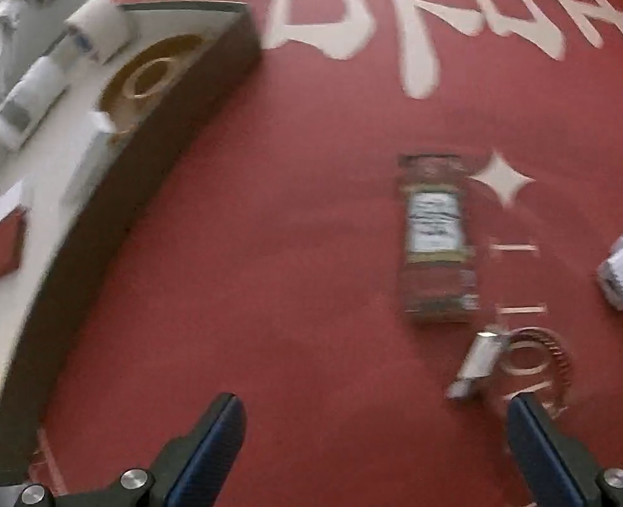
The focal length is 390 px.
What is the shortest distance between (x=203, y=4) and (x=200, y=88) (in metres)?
0.068

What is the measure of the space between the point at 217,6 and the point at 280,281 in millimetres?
164

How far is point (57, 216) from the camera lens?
198 mm

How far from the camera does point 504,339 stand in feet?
0.414

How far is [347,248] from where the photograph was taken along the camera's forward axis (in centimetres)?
15.3

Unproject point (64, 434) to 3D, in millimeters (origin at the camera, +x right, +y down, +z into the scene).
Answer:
(-129, 84, 153)

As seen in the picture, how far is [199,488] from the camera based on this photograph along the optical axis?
7.7cm

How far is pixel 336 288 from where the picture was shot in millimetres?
148

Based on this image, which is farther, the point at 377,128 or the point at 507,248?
the point at 377,128

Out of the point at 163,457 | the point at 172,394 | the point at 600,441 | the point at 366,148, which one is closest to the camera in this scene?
the point at 163,457

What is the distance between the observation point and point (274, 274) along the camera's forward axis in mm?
155

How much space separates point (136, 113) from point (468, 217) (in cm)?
18.0

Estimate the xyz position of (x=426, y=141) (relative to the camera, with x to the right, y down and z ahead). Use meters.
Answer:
(0.049, -0.051, 0.164)

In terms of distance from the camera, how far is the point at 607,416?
106mm

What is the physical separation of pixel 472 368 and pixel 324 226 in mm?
79

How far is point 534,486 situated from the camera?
0.072m

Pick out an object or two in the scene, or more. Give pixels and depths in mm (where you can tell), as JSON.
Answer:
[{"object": "white block", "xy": [88, 166], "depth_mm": 185}, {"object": "flat packet", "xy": [436, 237], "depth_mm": 135}, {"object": "brown ring dish", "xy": [149, 71]}, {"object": "tray", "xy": [129, 166], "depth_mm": 164}, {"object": "white bottle", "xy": [31, 99]}, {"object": "counter", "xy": [289, 256], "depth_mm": 157}]

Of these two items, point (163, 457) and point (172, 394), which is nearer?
point (163, 457)
